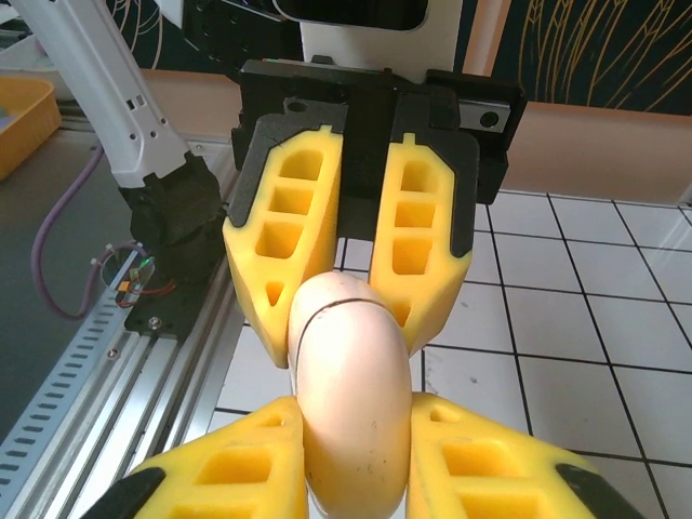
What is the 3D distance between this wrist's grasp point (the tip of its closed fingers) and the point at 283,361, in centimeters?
2.4

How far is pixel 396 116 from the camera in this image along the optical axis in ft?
0.419

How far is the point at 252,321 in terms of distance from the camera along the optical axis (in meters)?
0.112

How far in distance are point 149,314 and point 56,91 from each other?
0.561m

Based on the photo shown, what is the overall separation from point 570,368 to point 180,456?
1.544 ft

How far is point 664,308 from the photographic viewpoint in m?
0.510

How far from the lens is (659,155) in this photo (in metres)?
0.683

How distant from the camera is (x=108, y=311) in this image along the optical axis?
0.477m

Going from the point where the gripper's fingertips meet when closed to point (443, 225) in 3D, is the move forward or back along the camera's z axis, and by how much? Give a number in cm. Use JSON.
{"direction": "forward", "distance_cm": 2.0}

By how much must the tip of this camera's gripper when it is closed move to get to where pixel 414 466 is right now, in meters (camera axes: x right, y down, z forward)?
(0.008, -0.004, -0.030)

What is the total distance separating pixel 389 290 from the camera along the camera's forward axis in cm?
10.6

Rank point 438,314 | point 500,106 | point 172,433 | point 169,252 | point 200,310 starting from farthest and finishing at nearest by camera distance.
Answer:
point 200,310 > point 169,252 > point 172,433 > point 500,106 > point 438,314

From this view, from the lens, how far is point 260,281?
0.348ft

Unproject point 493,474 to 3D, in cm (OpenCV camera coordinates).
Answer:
(2.4, 3.4, 6.9)

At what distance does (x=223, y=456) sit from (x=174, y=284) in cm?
45.1

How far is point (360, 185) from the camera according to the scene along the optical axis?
16.1 centimetres

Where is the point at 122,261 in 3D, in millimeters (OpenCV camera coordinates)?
(-282, -4, 538)

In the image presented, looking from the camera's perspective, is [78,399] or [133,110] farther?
[78,399]

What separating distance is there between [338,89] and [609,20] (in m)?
0.615

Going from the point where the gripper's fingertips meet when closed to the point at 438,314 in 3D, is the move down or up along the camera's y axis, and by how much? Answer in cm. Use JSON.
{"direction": "up", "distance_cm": 2.2}

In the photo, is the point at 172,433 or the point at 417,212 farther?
the point at 172,433

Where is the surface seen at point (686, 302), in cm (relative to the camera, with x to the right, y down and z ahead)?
(41.9, 4.7, 52.0)

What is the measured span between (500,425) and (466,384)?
382 mm

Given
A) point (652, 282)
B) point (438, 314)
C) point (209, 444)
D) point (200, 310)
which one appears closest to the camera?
point (209, 444)

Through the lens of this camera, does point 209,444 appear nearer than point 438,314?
Yes

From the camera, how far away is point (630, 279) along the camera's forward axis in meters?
0.543

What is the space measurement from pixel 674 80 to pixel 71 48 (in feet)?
2.438
